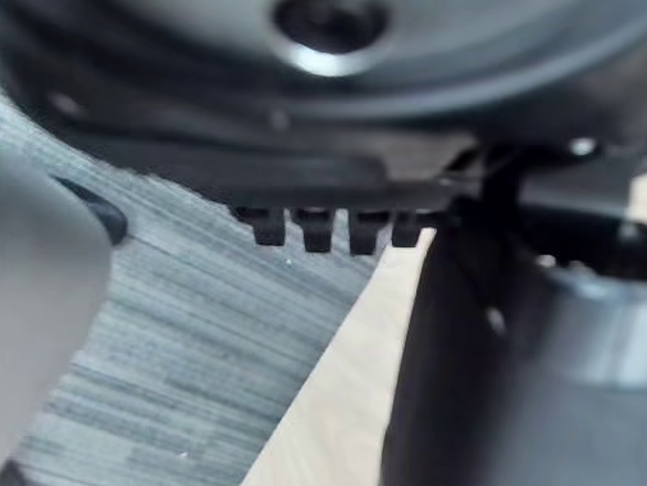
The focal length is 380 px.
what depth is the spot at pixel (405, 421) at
The camera is 6.4 cm from the spot at pixel (405, 421).
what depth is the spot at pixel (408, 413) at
The camera is 6.4 cm from the spot at pixel (408, 413).
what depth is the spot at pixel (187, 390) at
The camera is 57.6 cm from the spot at pixel (187, 390).
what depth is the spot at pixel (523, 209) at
The camera is 5.4 cm from the spot at pixel (523, 209).
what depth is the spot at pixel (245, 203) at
The camera is 7.2 cm from the spot at pixel (245, 203).
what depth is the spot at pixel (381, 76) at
The camera is 4.6 cm from the spot at pixel (381, 76).
